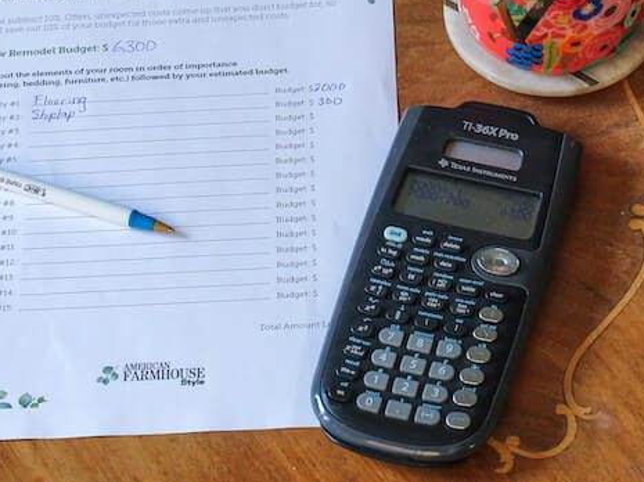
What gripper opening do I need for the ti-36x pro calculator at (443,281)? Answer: 84 millimetres
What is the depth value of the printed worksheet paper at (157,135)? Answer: 944 millimetres
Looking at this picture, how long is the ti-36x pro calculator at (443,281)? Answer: 162 millimetres
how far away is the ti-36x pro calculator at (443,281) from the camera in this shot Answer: 878 millimetres
